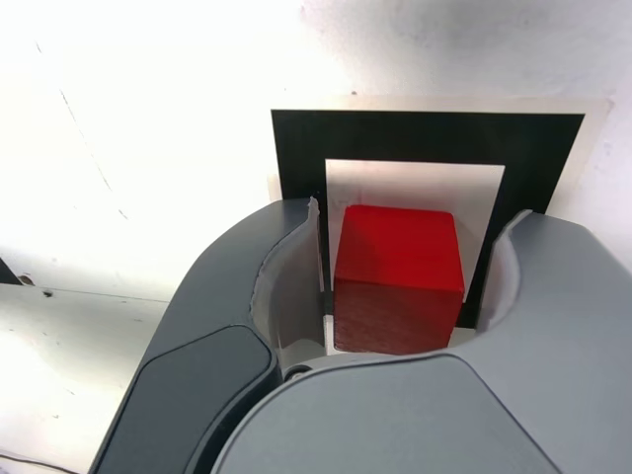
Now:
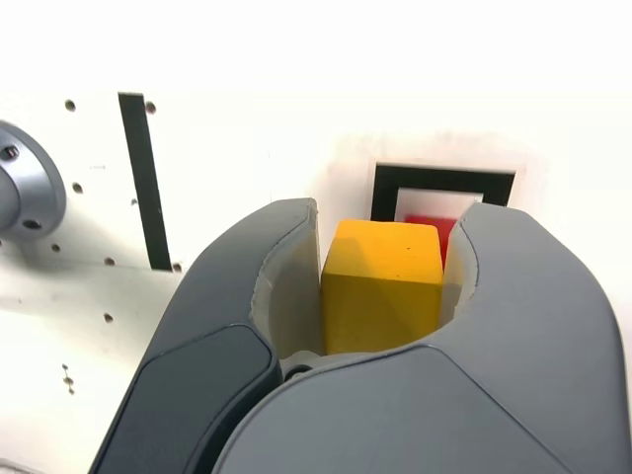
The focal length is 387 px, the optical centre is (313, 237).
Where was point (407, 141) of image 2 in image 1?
[326, 55]
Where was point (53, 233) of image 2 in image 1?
out of view
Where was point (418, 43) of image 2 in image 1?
out of view
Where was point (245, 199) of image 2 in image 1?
[67, 186]
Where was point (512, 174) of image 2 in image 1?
[579, 115]
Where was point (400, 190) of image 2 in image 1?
[329, 160]
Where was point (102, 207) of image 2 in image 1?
out of view
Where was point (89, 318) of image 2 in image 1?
out of view
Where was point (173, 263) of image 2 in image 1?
[17, 275]
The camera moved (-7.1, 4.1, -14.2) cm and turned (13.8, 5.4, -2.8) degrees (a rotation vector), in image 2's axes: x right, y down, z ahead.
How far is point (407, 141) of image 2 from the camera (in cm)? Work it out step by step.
Match in image 1: (326, 55)
Lens distortion: small
Corrected for the turn = (326, 55) rotated by (-13.8, -5.4, 2.8) degrees = (296, 159)
Parallax in x = 296 - 407 = -111 px
Pixels from centre = 296 - 313 = -17 px
Depth = (focal length * move right - pixels from centre * move ahead) / parallax = (387 * (-7.1) - (-17) * (-14.2)) / (-111) = (-2747.7 - 241.4) / (-111) = -2989.1 / (-111) = 26.9 cm
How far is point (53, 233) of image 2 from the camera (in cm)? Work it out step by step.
Match in image 1: out of view, so can't triangulate
Estimated depth ~ 33.9 cm
